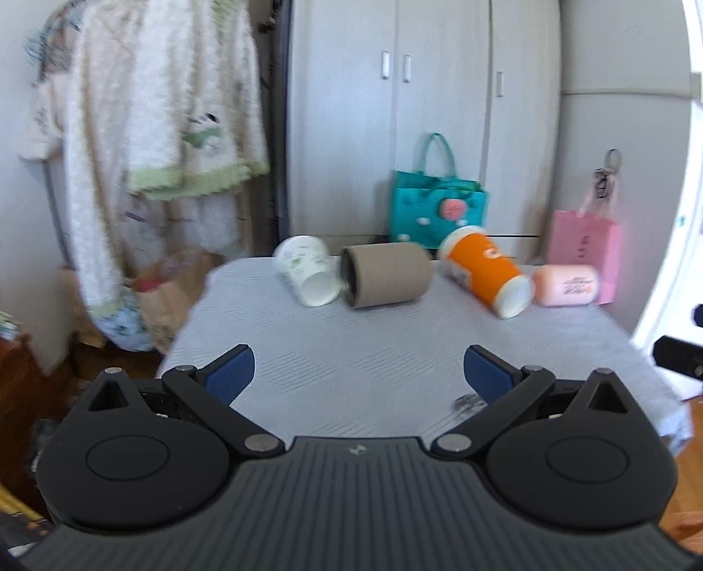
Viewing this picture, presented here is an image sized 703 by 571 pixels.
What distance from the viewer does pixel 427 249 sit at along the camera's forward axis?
99.2cm

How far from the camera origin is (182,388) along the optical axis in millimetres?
78

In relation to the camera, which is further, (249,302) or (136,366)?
(136,366)

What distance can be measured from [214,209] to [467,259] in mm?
856

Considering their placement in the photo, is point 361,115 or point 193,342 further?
point 361,115

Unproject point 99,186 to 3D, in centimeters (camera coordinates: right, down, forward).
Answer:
(-66.4, -21.6, 63.4)

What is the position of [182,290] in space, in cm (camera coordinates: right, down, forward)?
(-53.9, 6.3, 92.3)

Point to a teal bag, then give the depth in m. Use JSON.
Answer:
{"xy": [437, 211], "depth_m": 0.919}

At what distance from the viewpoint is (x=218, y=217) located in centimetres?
101.0

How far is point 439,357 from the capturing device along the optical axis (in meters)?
0.321

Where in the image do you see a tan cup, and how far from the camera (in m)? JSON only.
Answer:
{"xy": [387, 275], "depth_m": 0.370}

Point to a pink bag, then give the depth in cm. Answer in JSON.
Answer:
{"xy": [587, 251], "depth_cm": 86.8}

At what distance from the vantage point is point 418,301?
420mm

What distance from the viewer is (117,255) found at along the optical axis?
2.392ft

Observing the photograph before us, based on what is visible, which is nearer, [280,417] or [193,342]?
[280,417]

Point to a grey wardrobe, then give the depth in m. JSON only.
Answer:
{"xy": [396, 110], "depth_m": 0.961}

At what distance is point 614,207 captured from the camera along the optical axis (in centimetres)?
78.9

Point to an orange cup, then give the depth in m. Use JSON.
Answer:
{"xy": [486, 272], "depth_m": 0.401}

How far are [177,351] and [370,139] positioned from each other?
35.07 inches

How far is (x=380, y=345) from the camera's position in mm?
338

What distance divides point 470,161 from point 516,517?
117.1 cm

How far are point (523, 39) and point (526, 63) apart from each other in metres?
0.097

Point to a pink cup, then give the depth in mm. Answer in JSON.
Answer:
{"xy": [567, 286], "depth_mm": 391}
